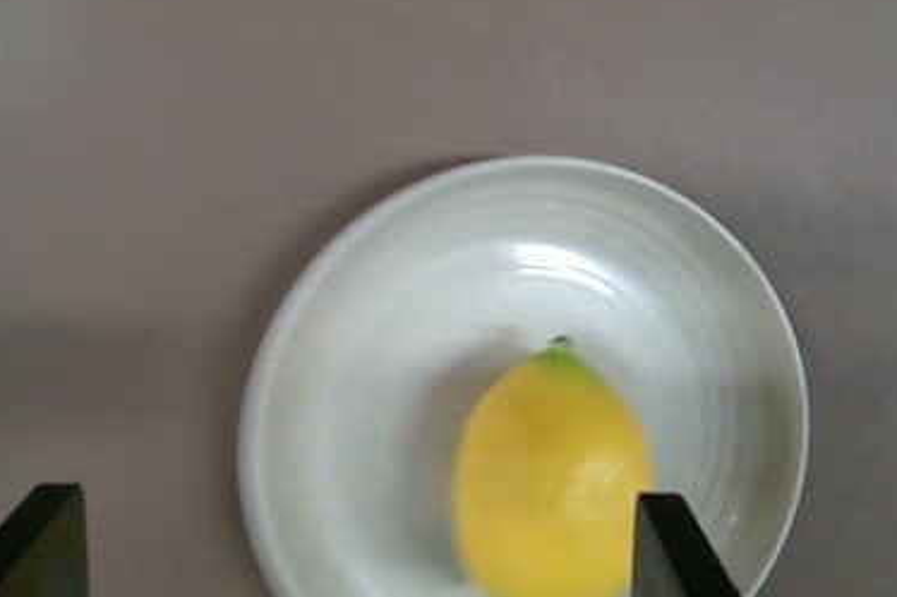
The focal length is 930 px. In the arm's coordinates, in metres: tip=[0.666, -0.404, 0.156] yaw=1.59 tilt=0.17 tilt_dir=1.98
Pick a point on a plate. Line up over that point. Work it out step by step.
Plate: pixel (363, 368)
Going straight down, the gripper lands at: (321, 361)
Error right in the picture: about 0.014 m
Error up in the picture: about -0.004 m
Picture right, in the arm's axes = (cos(yaw), sin(yaw)) = (cos(1.59), sin(1.59)) = (-0.019, 1.000)
Picture up, in the arm's axes = (-sin(yaw), cos(yaw)) = (-1.000, -0.019)
Move = error right * picture right + error up * picture up = 0.014 * (-0.019, 1.000) + (-0.004) * (-1.000, -0.019) = (0.004, 0.014) m
Target = tip + move = (0.666, -0.404) + (0.004, 0.014) = (0.670, -0.390) m
Distance to move = sqrt(0.004^2 + 0.014^2) = 0.015 m
Lined up already (within 0.02 m)? 0.015 < 0.02, so yes
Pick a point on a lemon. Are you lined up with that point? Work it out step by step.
Lemon: pixel (552, 485)
Going straight down, the gripper lands at: (321, 361)
Error right in the picture: about 0.065 m
Error up in the picture: about -0.032 m
Picture right, in the arm's axes = (cos(yaw), sin(yaw)) = (cos(1.59), sin(1.59)) = (-0.019, 1.000)
Picture up, in the arm's axes = (-sin(yaw), cos(yaw)) = (-1.000, -0.019)
Move = error right * picture right + error up * picture up = 0.065 * (-0.019, 1.000) + (-0.032) * (-1.000, -0.019) = (0.031, 0.066) m
Target = tip + move = (0.666, -0.404) + (0.031, 0.066) = (0.697, -0.338) m
Distance to move = sqrt(0.031^2 + 0.066^2) = 0.073 m
Lined up (within 0.02 m)? 0.073 >= 0.02, so no
